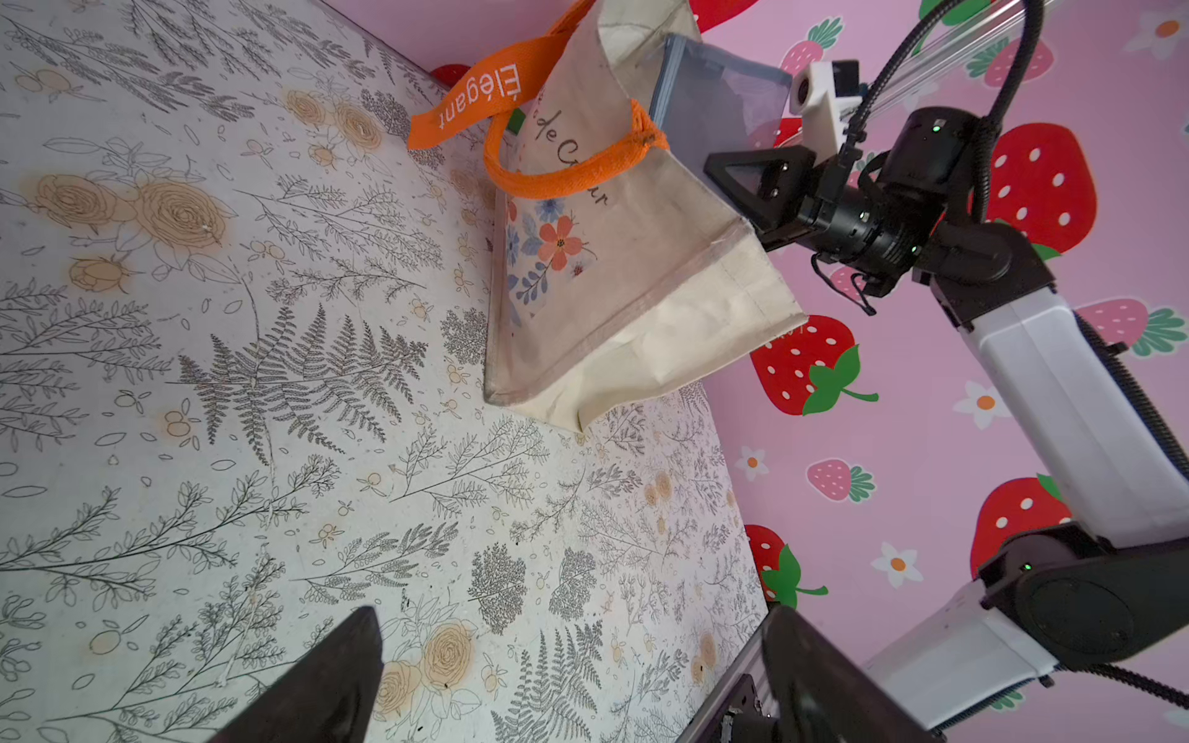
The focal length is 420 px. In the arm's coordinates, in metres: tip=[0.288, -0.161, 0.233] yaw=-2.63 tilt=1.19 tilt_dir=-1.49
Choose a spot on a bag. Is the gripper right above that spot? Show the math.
Bag: pixel (641, 285)
Going straight down, the gripper lands at: (286, 637)
Gap right in the picture: about 0.116 m
Gap up in the picture: about 0.208 m
Picture right, in the arm's axes = (cos(yaw), sin(yaw)) = (cos(-2.63), sin(-2.63)) = (-0.872, -0.490)
Picture up, in the arm's axes = (-sin(yaw), cos(yaw)) = (0.490, -0.872)
Move = gap right * picture right + gap up * picture up = 0.116 * (-0.872, -0.490) + 0.208 * (0.490, -0.872) = (0.001, -0.238) m
Goal = tip + move = (0.288, -0.161) + (0.001, -0.238) = (0.289, -0.399) m
Length of the move = sqrt(0.001^2 + (-0.238)^2) = 0.238 m
Lined up (within 0.02 m)? 0.238 >= 0.02, so no
